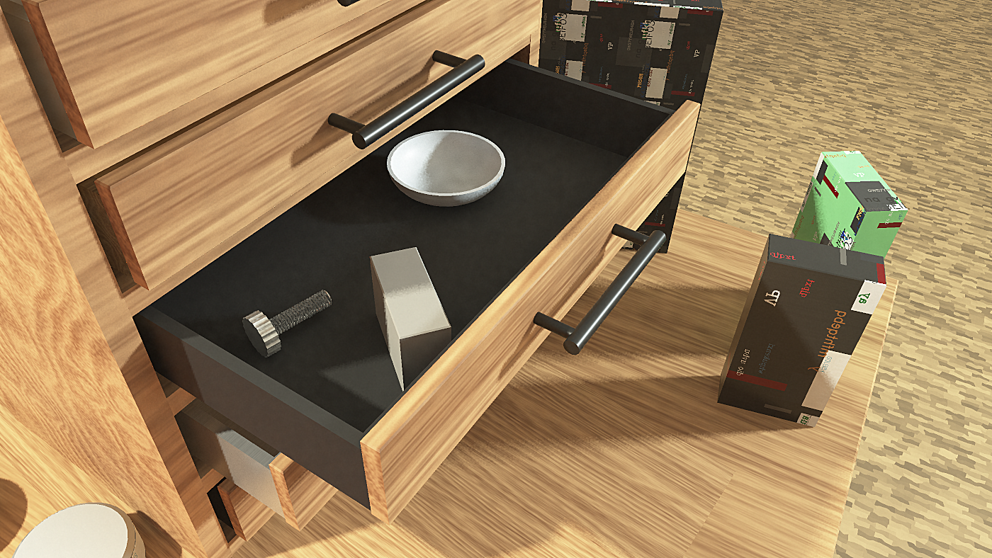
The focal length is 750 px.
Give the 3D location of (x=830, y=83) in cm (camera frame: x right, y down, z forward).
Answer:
(127.5, -74.5, 287.0)

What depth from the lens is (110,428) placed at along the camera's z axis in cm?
49.8

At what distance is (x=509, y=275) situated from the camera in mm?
539

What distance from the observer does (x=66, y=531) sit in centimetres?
55.4

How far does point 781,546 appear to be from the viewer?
59.8 cm

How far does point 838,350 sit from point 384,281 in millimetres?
392

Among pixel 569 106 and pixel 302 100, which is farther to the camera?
pixel 569 106

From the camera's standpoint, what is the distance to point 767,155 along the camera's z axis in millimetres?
2484

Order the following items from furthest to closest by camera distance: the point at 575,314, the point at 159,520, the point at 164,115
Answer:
the point at 575,314 > the point at 159,520 > the point at 164,115

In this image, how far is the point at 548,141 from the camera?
26.48 inches

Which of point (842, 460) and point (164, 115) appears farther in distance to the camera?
point (842, 460)

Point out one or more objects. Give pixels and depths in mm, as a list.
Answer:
- box (799,328): 618 mm
- bowl (446,167): 631 mm

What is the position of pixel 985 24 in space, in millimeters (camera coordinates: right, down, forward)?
(2167, -1127, 3325)

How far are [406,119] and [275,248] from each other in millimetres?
156

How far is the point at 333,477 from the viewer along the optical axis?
1.324 feet

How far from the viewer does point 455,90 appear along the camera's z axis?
1.950 ft

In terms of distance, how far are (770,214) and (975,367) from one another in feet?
2.234

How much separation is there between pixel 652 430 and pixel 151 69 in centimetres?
50.5
